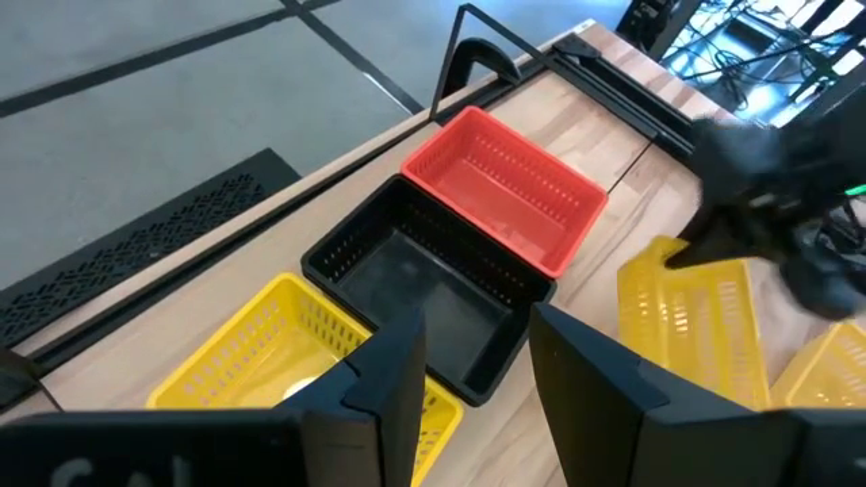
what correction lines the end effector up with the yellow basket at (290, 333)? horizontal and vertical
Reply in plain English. Depth aside, aligning with the yellow basket at (290, 333) needs a move of 12.6 centimetres left and 12.5 centimetres down.
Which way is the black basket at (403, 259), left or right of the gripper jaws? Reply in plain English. The black basket at (403, 259) is positioned to the gripper's left.
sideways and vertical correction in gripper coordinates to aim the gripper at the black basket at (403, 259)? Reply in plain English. To center the black basket at (403, 259) on the tool axis, the gripper moves 4.1 centimetres left and 8.7 centimetres down.
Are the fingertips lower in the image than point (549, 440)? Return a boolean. False.
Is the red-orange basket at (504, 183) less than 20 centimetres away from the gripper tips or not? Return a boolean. false
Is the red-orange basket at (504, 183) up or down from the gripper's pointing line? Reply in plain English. For pointing at the red-orange basket at (504, 183), the required vertical shift in gripper coordinates is down.
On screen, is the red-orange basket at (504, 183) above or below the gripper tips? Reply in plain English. The red-orange basket at (504, 183) appears above the gripper tips in the photo.
